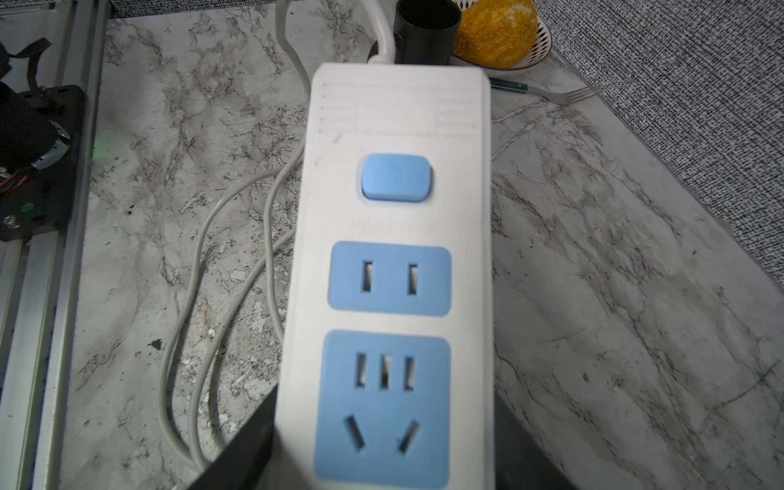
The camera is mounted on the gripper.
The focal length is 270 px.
Robot gripper fingers open to 3.3 centimetres: is the blue button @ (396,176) narrow enough to fit between them?
Yep.

Assuming the blue button stays put, should the power strip be carried down or up in the picture to reach it?
Up.

